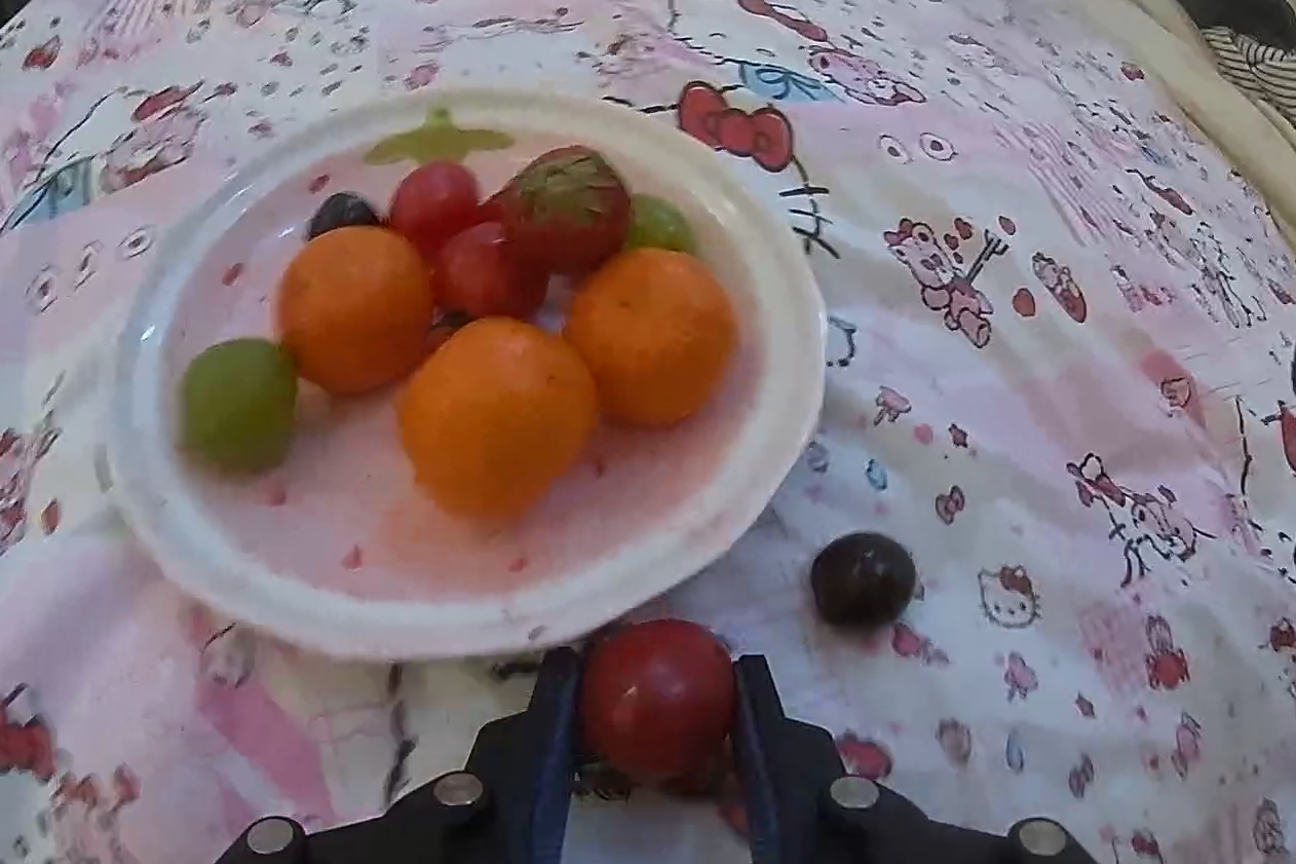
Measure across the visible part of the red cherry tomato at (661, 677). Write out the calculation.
Real size ≈ 3.2 cm
Opposite edges: (649, 786), (668, 618)
Size in pixels = √((668 − 649)² + (786 − 618)²) = 169 px
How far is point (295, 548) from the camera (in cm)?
12.6
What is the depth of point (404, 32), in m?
0.226
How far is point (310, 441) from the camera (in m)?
0.144
